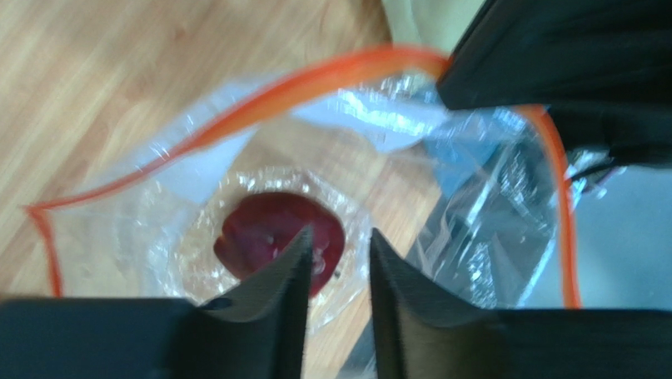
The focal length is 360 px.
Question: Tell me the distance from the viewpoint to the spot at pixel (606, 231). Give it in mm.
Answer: 434 millimetres

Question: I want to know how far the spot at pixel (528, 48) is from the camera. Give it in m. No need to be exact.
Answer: 0.10 metres

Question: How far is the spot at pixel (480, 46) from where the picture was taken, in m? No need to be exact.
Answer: 0.10 metres

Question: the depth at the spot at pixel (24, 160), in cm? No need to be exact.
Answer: 23 centimetres

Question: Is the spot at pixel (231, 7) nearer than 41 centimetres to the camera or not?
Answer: yes

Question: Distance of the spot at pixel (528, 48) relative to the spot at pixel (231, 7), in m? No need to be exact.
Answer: 0.23 metres

